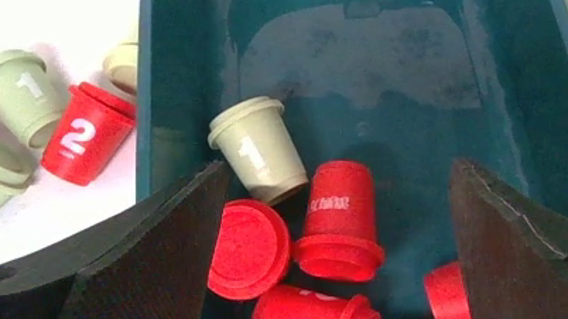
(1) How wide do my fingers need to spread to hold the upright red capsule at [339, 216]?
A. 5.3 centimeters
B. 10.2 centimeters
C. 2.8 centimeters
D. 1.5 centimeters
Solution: C.
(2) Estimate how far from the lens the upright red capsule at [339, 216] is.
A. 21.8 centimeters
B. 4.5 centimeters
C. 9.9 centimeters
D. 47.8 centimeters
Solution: A.
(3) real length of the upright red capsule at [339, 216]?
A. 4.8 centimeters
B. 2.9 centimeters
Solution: A.
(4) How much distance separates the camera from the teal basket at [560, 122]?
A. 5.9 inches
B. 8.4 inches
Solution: B.
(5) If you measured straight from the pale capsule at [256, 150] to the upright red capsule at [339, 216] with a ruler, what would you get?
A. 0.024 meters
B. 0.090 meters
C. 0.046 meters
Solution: C.
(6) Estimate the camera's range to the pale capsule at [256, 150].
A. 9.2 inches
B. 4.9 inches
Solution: A.
